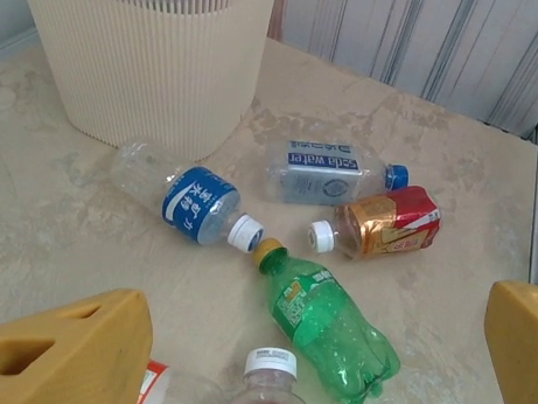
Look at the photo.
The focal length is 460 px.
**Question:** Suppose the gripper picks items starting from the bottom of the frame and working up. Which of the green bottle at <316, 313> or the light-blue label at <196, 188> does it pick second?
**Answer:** The light-blue label.

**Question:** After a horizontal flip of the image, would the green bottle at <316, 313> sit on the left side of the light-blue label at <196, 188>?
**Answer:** Yes.

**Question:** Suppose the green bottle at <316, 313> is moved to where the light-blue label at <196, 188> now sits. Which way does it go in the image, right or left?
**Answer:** Left.

